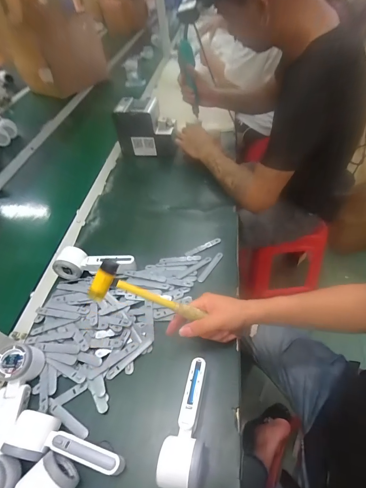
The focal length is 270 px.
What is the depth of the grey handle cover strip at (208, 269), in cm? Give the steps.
Edges: (222, 253), (198, 282)
Real size: about 8.5 cm
Size in the image = sqrt((222 - 198)^2 + (282 - 253)^2) = 38 px
Depth = focal length * real size / size in the image = 270 * 8.5 / 38 = 60.4 cm
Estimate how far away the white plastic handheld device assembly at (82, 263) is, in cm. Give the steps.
Edges: (57, 256), (135, 269)
Real size: about 17.4 cm
Size in the image = sqrt((135 - 57)^2 + (269 - 256)^2) = 79 px
Depth = focal length * real size / size in the image = 270 * 17.4 / 79 = 59.5 cm
